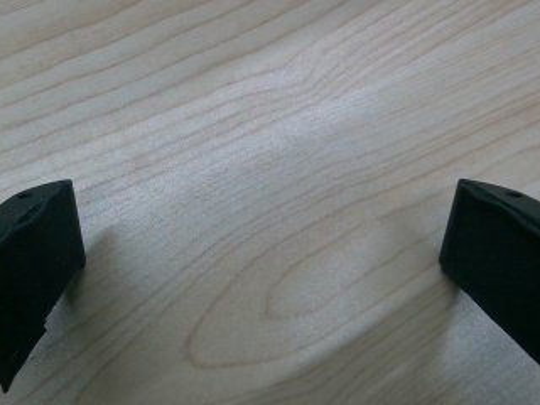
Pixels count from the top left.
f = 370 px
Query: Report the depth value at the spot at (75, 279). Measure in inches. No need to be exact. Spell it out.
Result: four inches
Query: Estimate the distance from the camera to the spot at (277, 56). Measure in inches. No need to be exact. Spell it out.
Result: five inches
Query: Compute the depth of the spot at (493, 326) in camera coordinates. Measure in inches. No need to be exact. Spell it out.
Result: four inches
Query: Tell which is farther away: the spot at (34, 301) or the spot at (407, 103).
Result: the spot at (407, 103)
